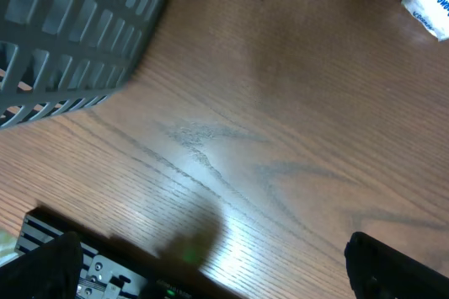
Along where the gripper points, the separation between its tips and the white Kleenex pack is 18.9 centimetres.
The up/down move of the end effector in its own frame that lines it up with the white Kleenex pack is 7.5 centimetres up.
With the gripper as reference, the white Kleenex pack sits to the right.
